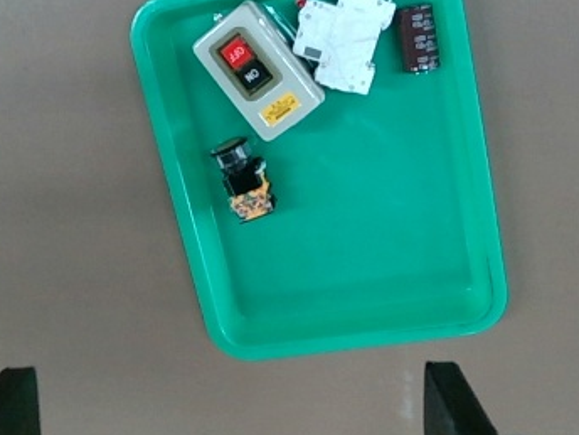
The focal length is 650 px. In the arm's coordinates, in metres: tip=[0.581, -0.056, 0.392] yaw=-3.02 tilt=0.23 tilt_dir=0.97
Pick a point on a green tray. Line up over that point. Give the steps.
Green tray: at (438, 272)
Going straight down, the gripper lands at: (334, 88)
Offset right in the image ≈ 0.088 m
Offset up in the image ≈ -0.170 m
Image right, in the arm's axes = (cos(yaw), sin(yaw)) = (cos(-3.02), sin(-3.02)) = (-0.993, -0.121)
Image up, in the arm's axes = (-sin(yaw), cos(yaw)) = (0.121, -0.993)
Move = offset right × image right + offset up × image up = 0.088 × (-0.993, -0.121) + (-0.170) × (0.121, -0.993) = (-0.108, 0.158) m
New position = tip + move = (0.581, -0.056) + (-0.108, 0.158) = (0.473, 0.102) m
Distance to move = √((-0.108)² + 0.158²) = 0.191 m
Lined up before the move (within 0.02 m)? 0.191 ≥ 0.02, so no
